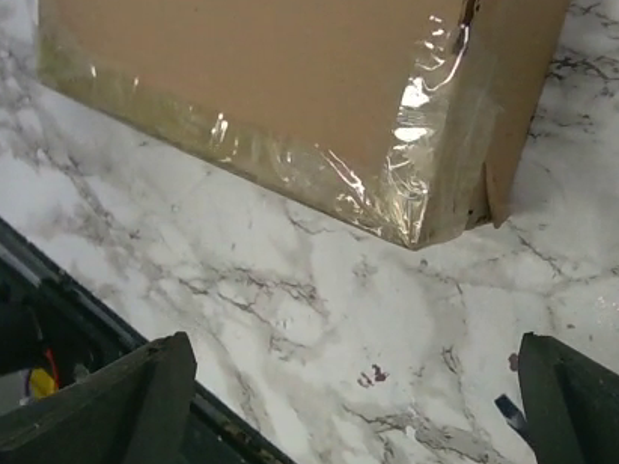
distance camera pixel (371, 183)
Maybe 0.201 m.
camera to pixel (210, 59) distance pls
0.249 m.
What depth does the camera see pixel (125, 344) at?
About 0.481 m.
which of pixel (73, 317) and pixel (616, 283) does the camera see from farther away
Pixel (73, 317), it's more distant.
